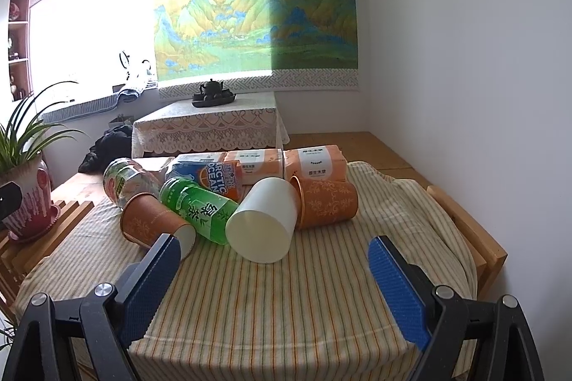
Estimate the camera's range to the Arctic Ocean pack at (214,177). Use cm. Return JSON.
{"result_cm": 40.4}
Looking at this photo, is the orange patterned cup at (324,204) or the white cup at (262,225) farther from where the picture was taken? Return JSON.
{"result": "orange patterned cup"}
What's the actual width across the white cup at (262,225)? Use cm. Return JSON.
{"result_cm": 6.8}
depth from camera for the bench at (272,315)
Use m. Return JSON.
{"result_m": 0.219}
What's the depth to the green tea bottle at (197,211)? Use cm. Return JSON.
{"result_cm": 30.9}
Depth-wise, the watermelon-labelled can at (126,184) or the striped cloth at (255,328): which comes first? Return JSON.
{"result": "striped cloth"}
